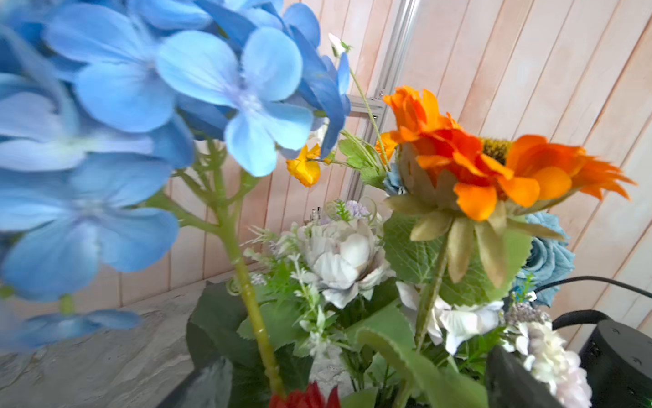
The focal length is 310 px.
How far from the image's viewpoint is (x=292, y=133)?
11.4 centimetres

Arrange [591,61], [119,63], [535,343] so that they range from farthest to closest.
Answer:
[591,61], [535,343], [119,63]

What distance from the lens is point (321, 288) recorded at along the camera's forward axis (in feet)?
0.63

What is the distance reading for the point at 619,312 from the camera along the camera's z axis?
0.51 m

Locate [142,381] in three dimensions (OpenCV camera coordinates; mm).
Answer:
(-254, 231, 471)

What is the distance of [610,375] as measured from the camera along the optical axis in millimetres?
192

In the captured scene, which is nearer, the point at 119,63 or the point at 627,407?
the point at 119,63

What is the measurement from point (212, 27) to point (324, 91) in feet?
0.14

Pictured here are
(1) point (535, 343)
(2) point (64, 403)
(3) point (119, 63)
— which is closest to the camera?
(3) point (119, 63)

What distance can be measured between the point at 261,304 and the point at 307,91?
0.443 ft

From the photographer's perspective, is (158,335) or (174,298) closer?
(158,335)

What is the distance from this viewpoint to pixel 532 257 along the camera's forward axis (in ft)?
0.81

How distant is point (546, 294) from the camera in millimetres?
247

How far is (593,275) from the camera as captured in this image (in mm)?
536

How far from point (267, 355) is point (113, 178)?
135mm

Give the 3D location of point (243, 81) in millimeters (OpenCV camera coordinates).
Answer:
(-26, -37, 101)

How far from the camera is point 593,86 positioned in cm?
49.5

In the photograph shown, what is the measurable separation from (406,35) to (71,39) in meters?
0.76

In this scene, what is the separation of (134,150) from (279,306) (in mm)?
131

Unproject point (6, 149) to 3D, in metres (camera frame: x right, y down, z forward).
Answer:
(-0.087, -0.015, 0.093)

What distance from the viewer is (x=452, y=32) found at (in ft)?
2.15

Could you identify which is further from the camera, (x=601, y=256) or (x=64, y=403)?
(x=601, y=256)

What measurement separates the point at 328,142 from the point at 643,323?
2.274 ft
